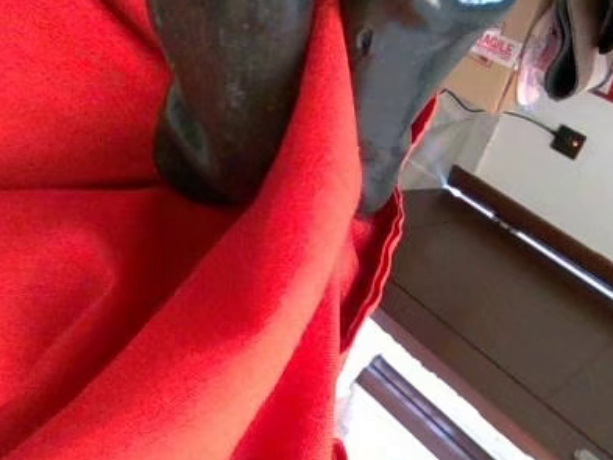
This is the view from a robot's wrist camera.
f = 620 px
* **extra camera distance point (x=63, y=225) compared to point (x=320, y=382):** 1.0 inches.
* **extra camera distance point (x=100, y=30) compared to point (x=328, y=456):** 0.9 inches.
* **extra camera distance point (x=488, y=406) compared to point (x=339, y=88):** 42.9 inches.
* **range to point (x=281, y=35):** 2.2 inches.
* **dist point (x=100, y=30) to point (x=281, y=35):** 1.9 inches.
